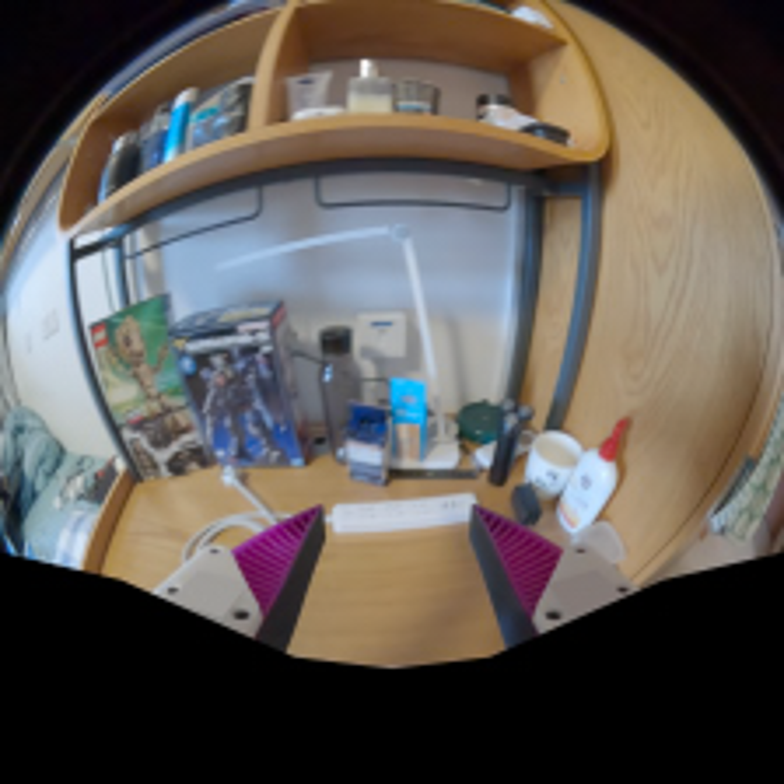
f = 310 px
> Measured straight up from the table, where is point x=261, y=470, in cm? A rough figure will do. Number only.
0
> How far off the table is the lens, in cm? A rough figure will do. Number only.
41
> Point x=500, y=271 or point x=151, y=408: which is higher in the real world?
point x=500, y=271
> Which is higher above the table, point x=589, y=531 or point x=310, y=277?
point x=310, y=277
